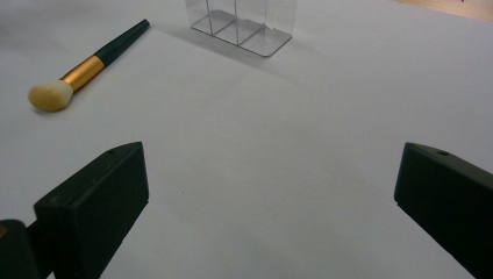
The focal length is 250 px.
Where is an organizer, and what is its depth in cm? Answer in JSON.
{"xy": [244, 28], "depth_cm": 27.6}
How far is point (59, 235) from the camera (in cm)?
5.6
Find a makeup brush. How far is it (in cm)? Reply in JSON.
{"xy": [84, 69], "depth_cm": 26.6}
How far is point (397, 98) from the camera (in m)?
0.245
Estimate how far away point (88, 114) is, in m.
0.246
